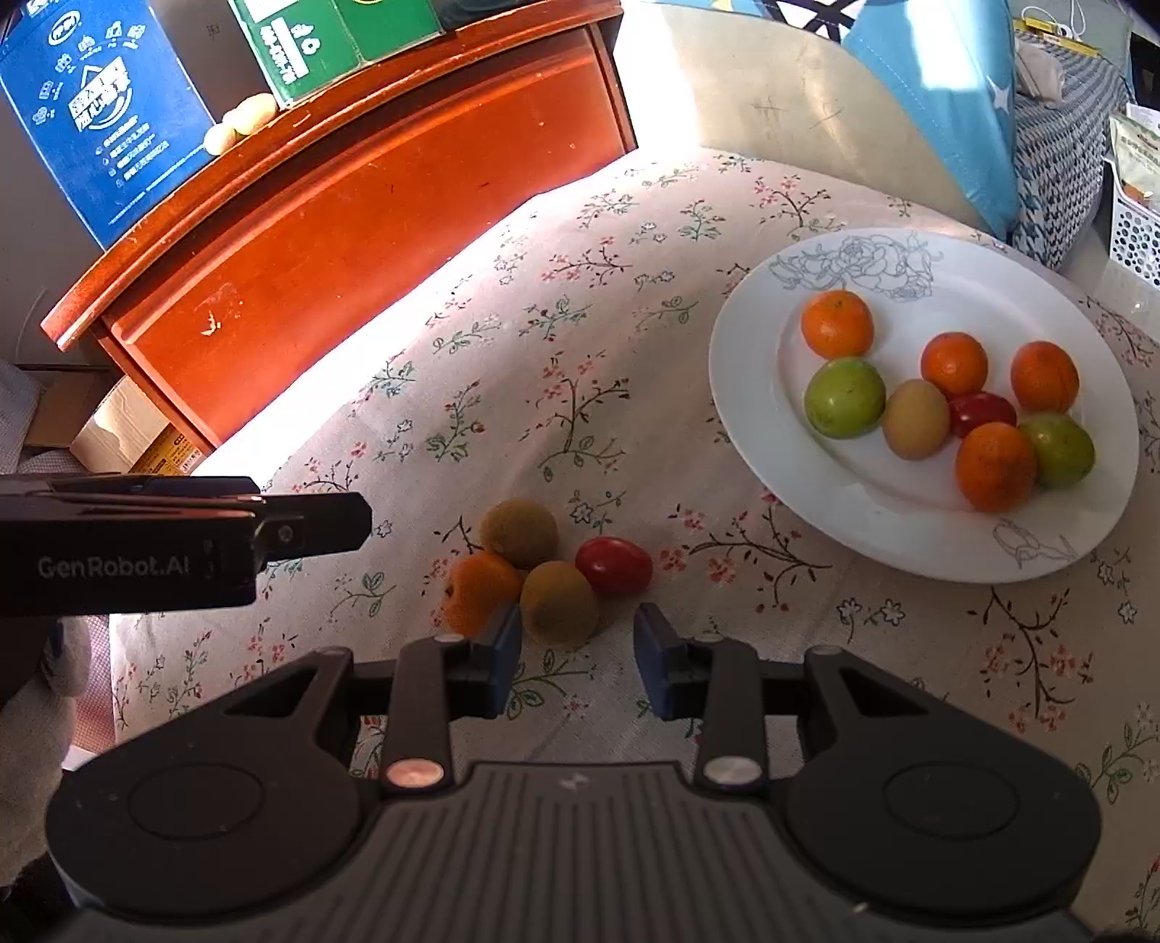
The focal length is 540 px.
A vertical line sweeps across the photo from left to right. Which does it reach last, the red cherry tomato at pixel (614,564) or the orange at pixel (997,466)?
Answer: the orange
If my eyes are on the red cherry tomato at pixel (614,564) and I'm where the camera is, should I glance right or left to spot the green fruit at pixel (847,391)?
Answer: right
